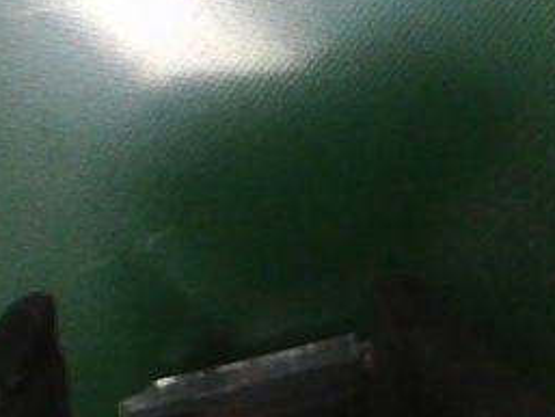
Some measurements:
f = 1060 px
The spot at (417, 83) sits 16 centimetres from the camera.
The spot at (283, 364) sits 16 centimetres from the camera.
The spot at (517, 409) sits 9 centimetres from the camera.
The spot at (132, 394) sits 17 centimetres from the camera.
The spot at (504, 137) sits 17 centimetres from the camera.
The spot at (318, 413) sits 13 centimetres from the camera.
